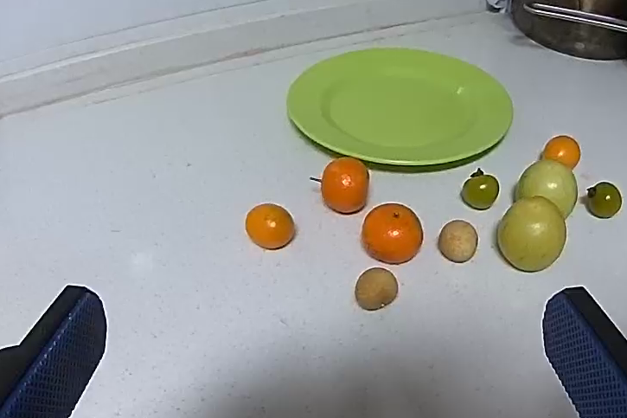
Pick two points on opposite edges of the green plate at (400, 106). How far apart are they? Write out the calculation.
Real size ~ 22.2 cm
Opposite edges: (287, 96), (511, 122)
Apparent size = sqrt((511 - 287)**2 + (122 - 96)**2) = 226 px
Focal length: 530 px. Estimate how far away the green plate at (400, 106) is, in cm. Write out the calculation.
Distance from the camera = focal length * real size / apparent size = 530 * 22.2 / 226 = 52.1 cm
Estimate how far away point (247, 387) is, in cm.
28.7
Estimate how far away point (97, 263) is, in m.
0.370
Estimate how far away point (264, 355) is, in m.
0.307
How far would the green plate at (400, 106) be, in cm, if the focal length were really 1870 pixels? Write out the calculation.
Distance from the camera = focal length * real size / apparent size = 1870 * 22.2 / 226 = 183.7 cm
